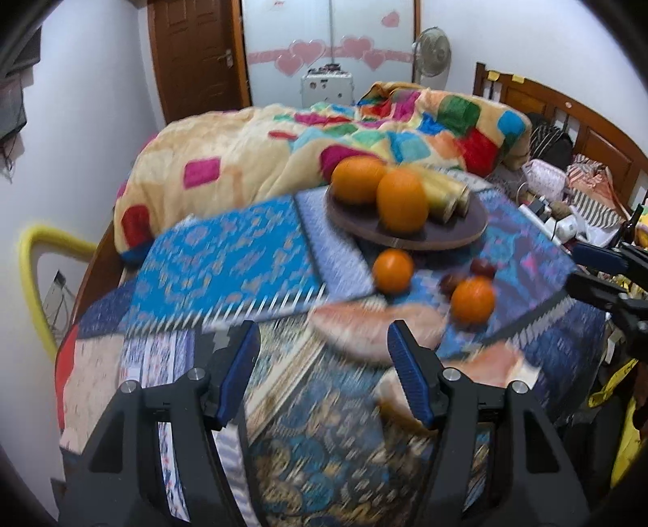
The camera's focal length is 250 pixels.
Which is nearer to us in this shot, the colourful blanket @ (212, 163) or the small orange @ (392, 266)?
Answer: The small orange
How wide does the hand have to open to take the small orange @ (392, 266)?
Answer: 3.2 centimetres
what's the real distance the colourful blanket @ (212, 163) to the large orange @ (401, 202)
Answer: 45.6 centimetres
